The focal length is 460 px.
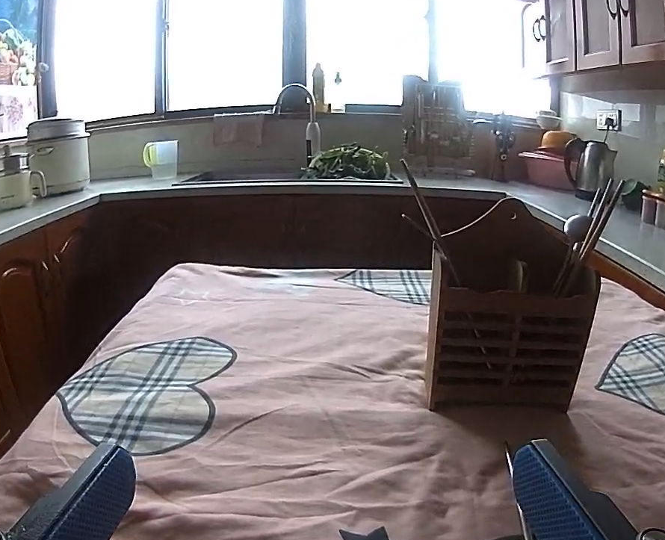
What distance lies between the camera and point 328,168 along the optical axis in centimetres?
173.5

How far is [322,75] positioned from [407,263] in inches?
38.25

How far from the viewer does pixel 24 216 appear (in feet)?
3.886

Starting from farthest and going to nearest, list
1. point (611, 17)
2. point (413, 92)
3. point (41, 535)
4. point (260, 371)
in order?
point (413, 92) → point (611, 17) → point (260, 371) → point (41, 535)

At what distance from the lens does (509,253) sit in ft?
1.361

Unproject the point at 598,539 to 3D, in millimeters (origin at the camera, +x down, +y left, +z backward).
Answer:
(47, -49, -62)

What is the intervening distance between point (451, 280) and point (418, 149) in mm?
1533

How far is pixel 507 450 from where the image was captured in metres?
0.335

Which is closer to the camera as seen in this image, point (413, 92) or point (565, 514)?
point (565, 514)

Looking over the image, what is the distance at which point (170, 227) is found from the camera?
1550 mm

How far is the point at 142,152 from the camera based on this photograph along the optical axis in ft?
6.637

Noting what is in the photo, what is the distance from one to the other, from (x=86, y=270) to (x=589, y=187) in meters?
1.829

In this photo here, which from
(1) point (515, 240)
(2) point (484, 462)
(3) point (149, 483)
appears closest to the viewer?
(3) point (149, 483)

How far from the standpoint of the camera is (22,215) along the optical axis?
3.881 ft

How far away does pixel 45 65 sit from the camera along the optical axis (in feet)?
6.531

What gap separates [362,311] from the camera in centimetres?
61.7

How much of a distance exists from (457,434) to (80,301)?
1428mm

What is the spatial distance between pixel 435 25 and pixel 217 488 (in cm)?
229.3

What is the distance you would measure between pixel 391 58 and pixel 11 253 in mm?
1852

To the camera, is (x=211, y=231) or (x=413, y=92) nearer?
(x=211, y=231)

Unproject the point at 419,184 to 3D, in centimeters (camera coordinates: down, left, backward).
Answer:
(-30.7, -30.7, -159.9)

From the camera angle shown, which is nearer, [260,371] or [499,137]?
[260,371]

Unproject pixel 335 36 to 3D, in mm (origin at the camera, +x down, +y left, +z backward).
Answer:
(-1151, -23, -2069)
